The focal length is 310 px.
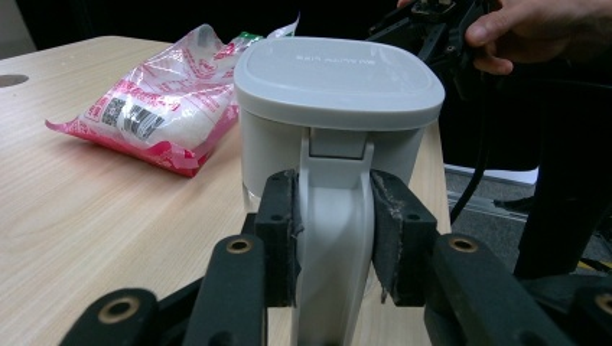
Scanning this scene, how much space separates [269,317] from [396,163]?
10.7 centimetres

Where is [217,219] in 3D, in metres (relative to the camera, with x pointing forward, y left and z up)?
(0.211, 0.060, -0.031)

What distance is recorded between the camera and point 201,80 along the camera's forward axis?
11.01 inches

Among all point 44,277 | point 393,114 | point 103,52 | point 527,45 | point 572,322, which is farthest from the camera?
point 103,52

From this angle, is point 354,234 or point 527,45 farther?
point 527,45

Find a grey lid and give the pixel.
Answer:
(338, 75)

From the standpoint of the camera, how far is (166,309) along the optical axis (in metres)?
0.06

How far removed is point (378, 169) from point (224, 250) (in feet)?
0.18

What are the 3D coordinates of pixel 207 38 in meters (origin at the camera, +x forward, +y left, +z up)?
(0.309, 0.098, 0.134)

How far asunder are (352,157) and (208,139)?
0.590ft

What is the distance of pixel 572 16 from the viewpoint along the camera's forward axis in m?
0.26

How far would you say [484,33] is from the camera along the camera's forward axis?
0.24 meters

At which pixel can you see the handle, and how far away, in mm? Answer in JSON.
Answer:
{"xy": [334, 238], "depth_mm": 86}

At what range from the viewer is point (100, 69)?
429 mm

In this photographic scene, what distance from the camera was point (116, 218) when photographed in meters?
0.20

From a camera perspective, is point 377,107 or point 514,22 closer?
point 377,107

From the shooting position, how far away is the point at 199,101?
0.24 m

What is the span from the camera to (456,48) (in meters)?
0.24

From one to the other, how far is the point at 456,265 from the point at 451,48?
0.738ft
